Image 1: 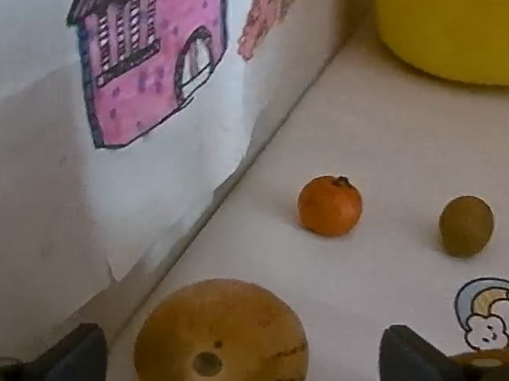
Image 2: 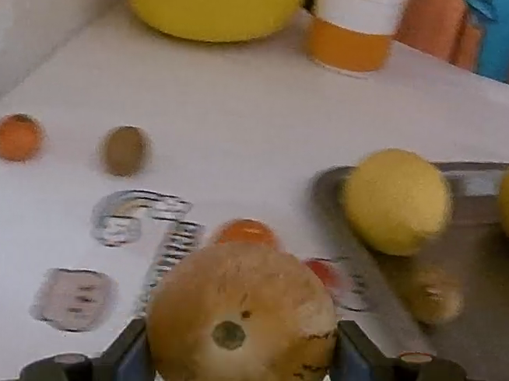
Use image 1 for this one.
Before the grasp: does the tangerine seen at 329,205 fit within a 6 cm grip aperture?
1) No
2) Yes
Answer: 2
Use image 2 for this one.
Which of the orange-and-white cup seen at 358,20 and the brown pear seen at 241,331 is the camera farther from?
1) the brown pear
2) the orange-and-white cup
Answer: 2
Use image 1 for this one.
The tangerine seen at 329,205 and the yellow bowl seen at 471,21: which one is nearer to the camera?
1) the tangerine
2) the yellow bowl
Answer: 1
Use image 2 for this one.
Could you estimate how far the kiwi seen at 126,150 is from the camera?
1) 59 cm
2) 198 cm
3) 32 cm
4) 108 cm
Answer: 3
